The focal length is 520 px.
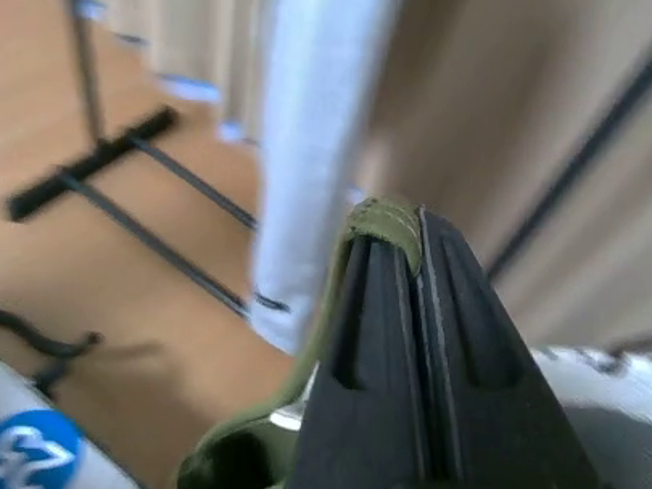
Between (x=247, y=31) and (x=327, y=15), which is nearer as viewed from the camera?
(x=327, y=15)

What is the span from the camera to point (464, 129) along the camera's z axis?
831 millimetres

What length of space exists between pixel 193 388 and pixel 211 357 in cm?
5.4

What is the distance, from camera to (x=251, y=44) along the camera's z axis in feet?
3.102

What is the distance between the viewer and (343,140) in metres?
0.501

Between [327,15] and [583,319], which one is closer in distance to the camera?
[327,15]

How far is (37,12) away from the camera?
1212 mm

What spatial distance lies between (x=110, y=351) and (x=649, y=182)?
0.841 metres

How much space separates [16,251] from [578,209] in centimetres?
91.7

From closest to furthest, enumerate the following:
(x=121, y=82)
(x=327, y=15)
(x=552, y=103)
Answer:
(x=327, y=15), (x=552, y=103), (x=121, y=82)

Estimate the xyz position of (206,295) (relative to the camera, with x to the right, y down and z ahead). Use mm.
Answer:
(-196, 87, 904)

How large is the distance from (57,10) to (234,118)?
0.518 m

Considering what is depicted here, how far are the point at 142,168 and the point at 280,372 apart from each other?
18.59 inches

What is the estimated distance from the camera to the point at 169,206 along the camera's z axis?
38.66 inches

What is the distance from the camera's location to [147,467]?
75.5 cm

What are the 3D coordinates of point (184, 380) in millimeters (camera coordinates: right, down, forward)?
(-214, 211, 826)

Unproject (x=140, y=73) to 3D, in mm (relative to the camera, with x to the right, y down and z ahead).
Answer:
(-390, -365, 1157)

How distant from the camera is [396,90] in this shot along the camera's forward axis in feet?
2.767

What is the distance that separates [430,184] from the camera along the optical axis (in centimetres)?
95.3

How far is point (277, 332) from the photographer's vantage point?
0.743m

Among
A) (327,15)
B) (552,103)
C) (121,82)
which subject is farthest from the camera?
(121,82)

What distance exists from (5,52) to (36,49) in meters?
0.056

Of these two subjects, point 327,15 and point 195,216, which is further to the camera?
point 195,216
